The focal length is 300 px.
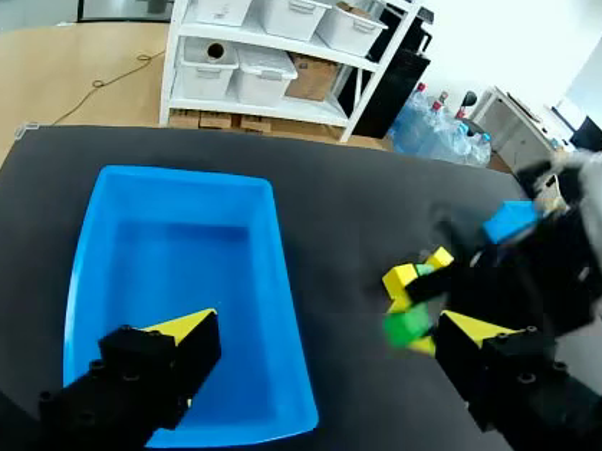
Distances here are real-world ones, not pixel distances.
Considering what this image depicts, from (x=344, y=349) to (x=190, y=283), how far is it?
166mm

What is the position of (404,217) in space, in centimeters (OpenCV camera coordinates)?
(15.9, -1.1, 44.9)

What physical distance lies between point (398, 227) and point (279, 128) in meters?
1.428

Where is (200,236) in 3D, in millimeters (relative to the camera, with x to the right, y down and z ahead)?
(-108, 13, 314)

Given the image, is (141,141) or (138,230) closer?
(138,230)

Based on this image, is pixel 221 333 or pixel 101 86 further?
pixel 101 86

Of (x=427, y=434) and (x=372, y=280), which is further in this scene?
(x=372, y=280)

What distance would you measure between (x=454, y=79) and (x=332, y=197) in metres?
2.354

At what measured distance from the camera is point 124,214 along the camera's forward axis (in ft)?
0.939

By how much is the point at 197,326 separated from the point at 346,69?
189.3 cm

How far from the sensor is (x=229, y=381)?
0.776 feet

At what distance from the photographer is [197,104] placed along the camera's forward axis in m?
1.377

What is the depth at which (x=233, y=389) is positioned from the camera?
0.233 m

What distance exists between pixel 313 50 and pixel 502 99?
2045 mm

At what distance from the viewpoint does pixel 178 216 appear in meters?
0.306

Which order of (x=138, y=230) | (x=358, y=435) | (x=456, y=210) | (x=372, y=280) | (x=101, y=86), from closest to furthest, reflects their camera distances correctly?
(x=358, y=435) < (x=138, y=230) < (x=372, y=280) < (x=456, y=210) < (x=101, y=86)

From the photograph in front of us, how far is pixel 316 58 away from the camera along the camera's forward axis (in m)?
1.454

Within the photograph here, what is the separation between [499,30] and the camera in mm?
1699

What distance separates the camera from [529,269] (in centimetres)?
13.6

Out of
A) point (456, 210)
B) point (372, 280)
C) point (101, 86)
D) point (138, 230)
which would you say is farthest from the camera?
point (101, 86)

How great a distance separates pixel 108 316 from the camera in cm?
22.8

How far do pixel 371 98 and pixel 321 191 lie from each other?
4.969 ft

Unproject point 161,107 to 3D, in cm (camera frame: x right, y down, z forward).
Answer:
(-72.0, -58.4, 133.9)
